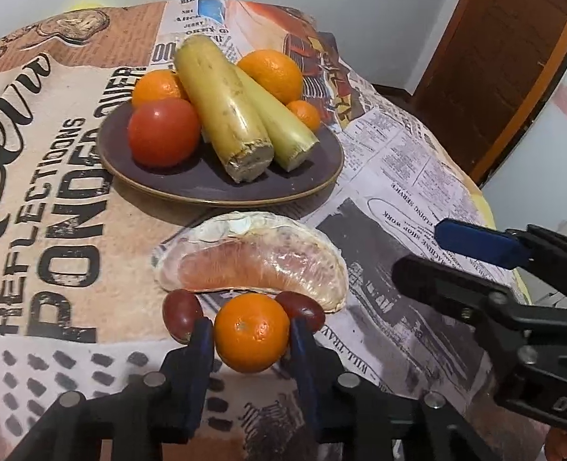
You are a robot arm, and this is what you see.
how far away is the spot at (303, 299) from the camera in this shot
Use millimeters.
143 mm
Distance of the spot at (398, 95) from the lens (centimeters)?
198.5 cm
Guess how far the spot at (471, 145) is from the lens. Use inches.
62.8 in
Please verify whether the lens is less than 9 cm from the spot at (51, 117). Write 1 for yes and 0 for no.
0
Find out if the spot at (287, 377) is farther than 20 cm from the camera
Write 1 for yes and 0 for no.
0
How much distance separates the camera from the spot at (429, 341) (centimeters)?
16.7 cm
